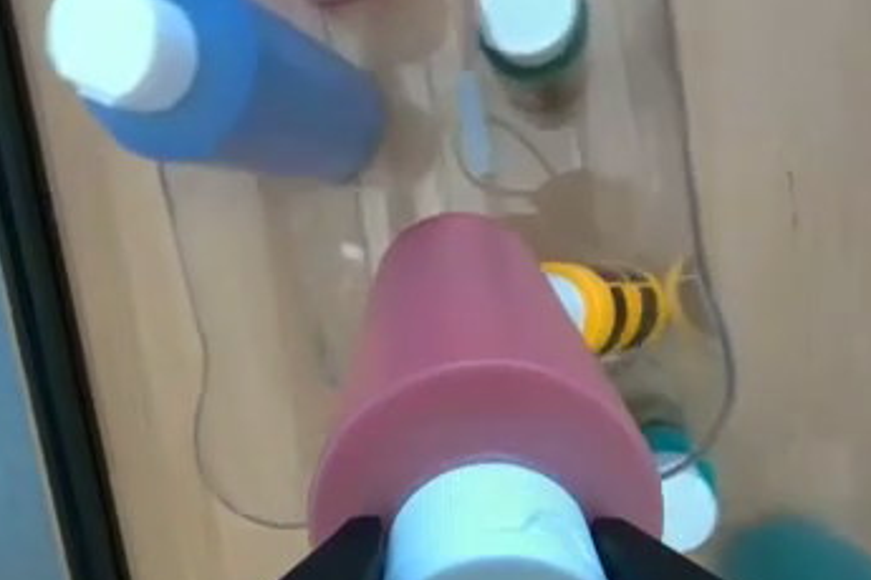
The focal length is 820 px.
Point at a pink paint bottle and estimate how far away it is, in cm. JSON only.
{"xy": [485, 450], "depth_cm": 10.6}
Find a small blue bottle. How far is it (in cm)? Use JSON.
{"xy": [210, 87], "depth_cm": 20.1}
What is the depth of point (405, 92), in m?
0.329
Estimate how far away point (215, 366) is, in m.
0.373
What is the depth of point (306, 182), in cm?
34.5
